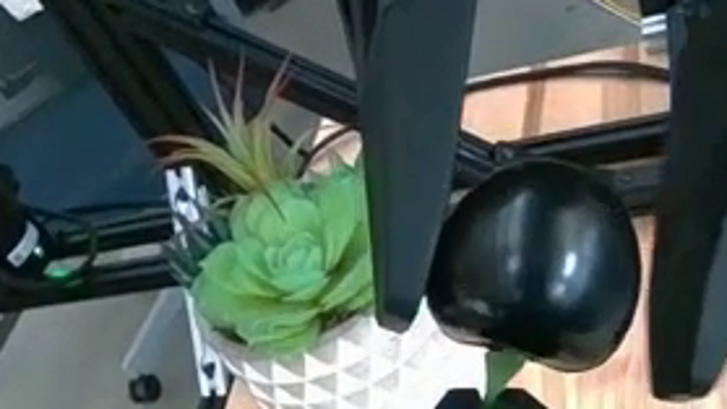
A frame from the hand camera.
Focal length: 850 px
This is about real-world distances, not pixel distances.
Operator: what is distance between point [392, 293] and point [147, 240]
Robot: About 632 mm apart.
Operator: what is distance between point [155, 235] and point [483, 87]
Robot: About 297 mm apart.
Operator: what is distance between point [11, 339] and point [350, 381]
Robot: About 2171 mm apart.
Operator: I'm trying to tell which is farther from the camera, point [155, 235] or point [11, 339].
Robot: Point [11, 339], I'd say.
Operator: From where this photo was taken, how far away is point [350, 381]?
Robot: The depth is 390 mm.
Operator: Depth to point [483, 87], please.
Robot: Approximately 692 mm.
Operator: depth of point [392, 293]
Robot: Looks like 110 mm.
